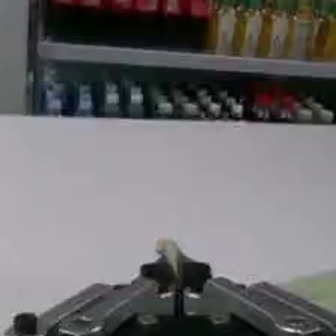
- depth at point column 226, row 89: 157.7 cm
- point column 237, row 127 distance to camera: 59.2 cm
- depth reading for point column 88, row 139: 49.7 cm
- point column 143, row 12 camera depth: 125.7 cm
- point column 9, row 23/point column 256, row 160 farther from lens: Point column 9, row 23
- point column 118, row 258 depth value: 32.2 cm
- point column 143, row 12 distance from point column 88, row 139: 84.4 cm
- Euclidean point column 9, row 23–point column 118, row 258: 156.7 cm
